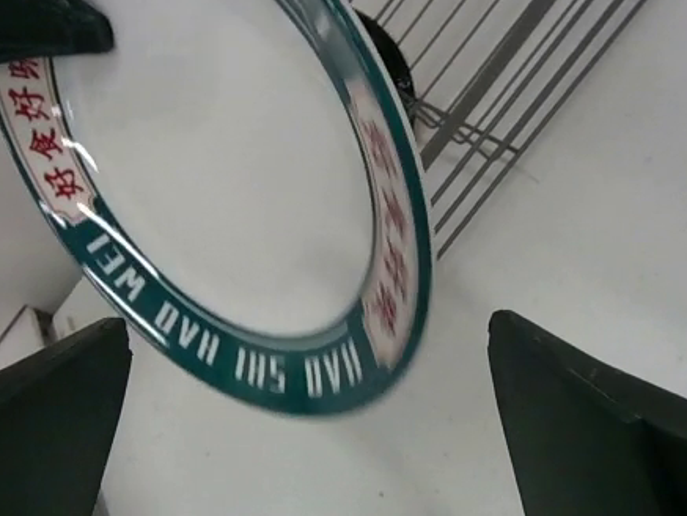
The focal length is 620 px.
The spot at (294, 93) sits 18 cm from the camera.
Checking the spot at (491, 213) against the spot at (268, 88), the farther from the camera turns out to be the spot at (491, 213).
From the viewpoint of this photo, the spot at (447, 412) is 37 cm away.
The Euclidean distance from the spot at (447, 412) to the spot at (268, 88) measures 25 cm.
